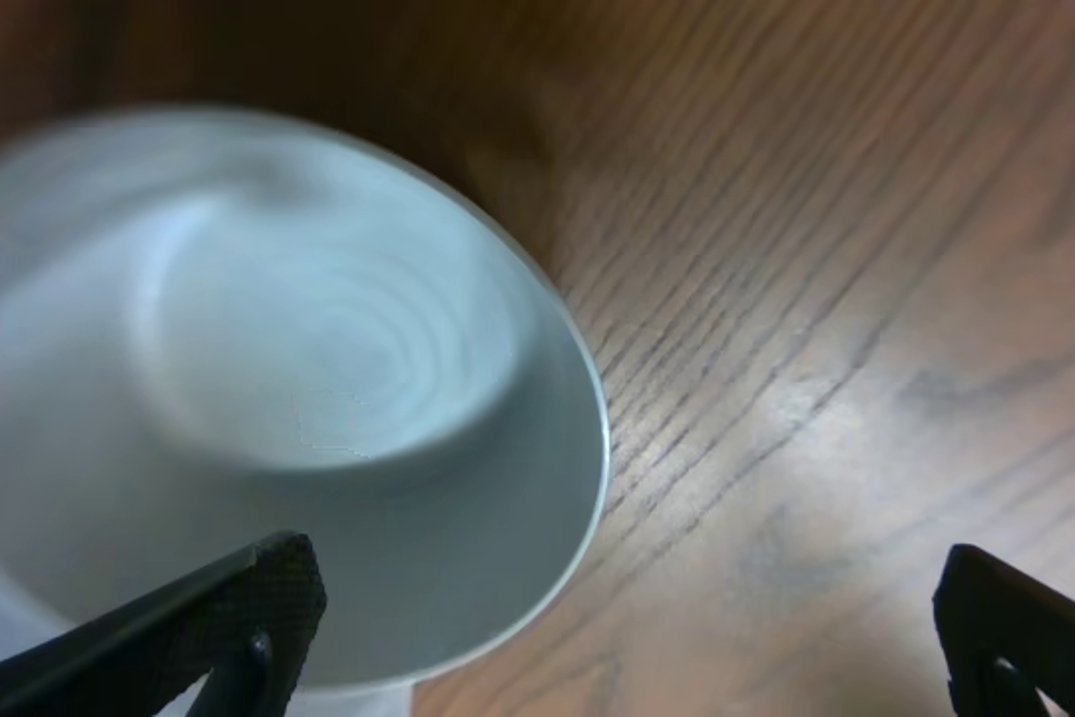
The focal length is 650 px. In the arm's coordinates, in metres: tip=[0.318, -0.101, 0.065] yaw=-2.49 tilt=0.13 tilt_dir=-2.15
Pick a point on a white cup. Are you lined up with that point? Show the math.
White cup: at (291, 357)
Spot straight below the gripper: (587, 411)
Gap right in the image ≈ -0.070 m
Gap up in the image ≈ 0.009 m
Image right, in the arm's axes = (cos(yaw), sin(yaw)) = (cos(-2.49), sin(-2.49)) = (-0.795, -0.606)
Image up, in the arm's axes = (-sin(yaw), cos(yaw)) = (0.606, -0.795)
Move = gap right · image right + gap up · image up = -0.070 · (-0.795, -0.606) + 0.009 · (0.606, -0.795) = (0.061, 0.035) m
New position = tip + move = (0.318, -0.101) + (0.061, 0.035) = (0.379, -0.066) m
Length of the move = √(0.061² + 0.035²) = 0.070 m
Lined up (within 0.02 m)? 0.070 ≥ 0.02, so no
